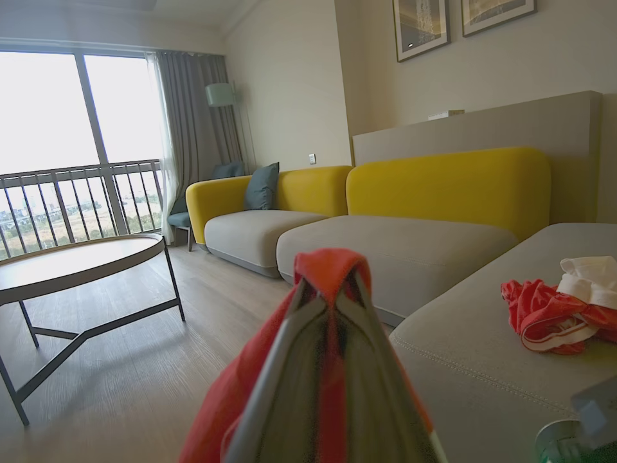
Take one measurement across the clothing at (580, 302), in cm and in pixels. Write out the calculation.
Real size ≈ 12.6 cm
Edges: (575, 258), (585, 339)
Apparent size = √((585 - 575)² + (339 - 258)²) = 82 px
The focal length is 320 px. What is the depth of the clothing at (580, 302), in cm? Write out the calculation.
Depth = focal length × real size / apparent size = 320 × 12.6 / 82 = 49.2 cm
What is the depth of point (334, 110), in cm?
237.8
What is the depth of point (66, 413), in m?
0.999
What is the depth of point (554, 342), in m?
0.478
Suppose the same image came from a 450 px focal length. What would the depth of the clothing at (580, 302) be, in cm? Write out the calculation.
Depth = focal length × real size / apparent size = 450 × 12.6 / 82 = 69.1 cm
